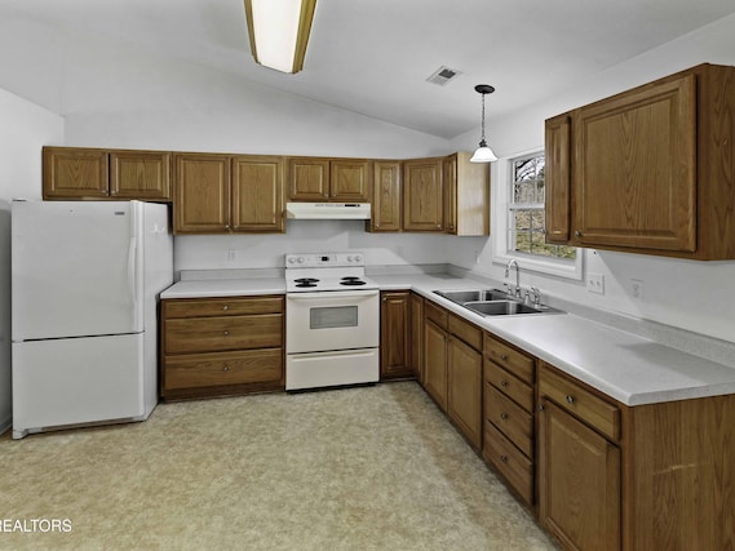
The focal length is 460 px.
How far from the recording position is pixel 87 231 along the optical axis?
3145mm

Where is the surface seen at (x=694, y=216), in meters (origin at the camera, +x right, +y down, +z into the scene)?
(1.15, -0.21, 1.61)

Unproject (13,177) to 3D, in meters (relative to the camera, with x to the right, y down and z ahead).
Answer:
(-2.56, -0.71, 3.29)

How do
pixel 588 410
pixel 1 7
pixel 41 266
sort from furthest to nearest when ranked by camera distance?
pixel 1 7
pixel 41 266
pixel 588 410

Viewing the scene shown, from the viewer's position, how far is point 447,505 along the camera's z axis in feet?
7.76

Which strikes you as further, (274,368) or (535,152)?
(274,368)

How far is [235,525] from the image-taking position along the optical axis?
2.21m

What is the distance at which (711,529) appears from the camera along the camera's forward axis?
5.37ft

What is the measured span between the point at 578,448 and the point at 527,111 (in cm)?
239

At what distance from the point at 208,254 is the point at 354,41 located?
238cm

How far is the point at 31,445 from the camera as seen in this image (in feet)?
9.87

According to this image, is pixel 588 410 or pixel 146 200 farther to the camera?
pixel 146 200

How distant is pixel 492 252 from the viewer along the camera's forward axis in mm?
3872

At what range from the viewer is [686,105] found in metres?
1.60

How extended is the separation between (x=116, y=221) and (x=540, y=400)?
2.93 m

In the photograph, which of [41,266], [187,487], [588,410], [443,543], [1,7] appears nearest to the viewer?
[588,410]

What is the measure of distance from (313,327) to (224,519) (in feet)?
5.94

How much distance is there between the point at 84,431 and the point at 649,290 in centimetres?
367

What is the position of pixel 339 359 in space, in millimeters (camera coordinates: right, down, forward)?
(-247, 729, 3953)

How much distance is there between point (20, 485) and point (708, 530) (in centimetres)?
330

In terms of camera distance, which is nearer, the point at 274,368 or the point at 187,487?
the point at 187,487

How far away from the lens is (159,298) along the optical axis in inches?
144

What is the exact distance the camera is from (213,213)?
396 cm
